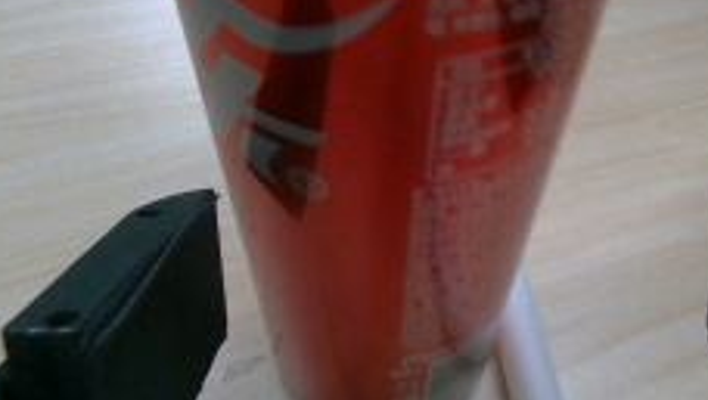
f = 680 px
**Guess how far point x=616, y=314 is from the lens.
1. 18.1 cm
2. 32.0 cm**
1.

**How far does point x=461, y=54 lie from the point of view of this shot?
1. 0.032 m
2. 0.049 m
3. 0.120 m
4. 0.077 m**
4.

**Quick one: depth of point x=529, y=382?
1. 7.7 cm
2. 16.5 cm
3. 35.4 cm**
2.

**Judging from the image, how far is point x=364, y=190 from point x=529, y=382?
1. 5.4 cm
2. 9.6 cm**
2.

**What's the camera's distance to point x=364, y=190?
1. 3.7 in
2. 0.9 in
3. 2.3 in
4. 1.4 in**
1.

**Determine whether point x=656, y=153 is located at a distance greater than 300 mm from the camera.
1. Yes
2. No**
2.

